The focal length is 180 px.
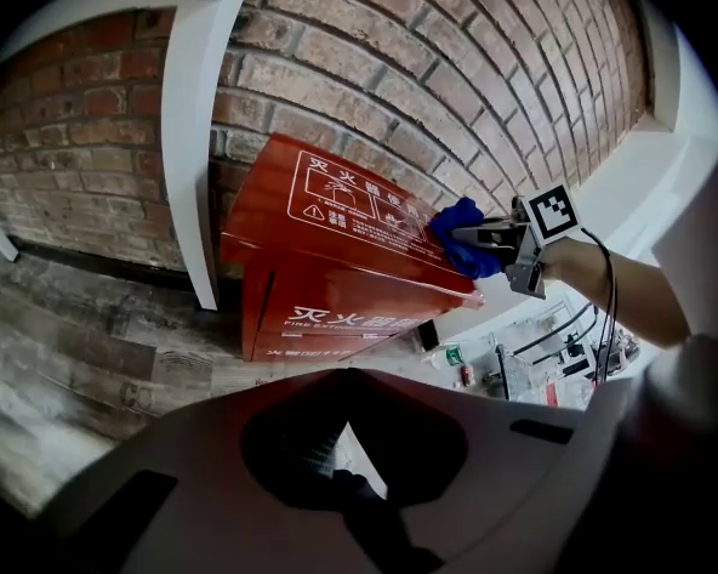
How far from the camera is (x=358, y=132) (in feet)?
0.787

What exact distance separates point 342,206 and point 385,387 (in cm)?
16.3

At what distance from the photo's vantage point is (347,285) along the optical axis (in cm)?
17.7

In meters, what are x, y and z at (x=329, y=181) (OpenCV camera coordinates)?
(-0.032, -0.118, 0.185)

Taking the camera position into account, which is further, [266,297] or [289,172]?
[266,297]

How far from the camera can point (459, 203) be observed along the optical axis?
0.831 feet

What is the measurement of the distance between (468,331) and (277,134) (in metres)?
0.984

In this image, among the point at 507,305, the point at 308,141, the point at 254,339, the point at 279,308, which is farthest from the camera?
the point at 507,305

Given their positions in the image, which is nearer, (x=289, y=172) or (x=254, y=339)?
(x=289, y=172)

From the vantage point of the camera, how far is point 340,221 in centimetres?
16.4

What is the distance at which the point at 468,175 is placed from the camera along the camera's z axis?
33.3 cm

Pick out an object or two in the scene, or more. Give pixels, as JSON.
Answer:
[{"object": "white post", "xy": [191, 131]}]

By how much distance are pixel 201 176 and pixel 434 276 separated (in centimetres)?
36.3

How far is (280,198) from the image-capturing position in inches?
5.37

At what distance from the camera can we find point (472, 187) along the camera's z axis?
1.185ft

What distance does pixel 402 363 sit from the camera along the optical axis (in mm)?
827

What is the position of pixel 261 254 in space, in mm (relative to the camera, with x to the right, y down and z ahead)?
(-68, -23, 117)

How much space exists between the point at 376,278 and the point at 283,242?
88 mm
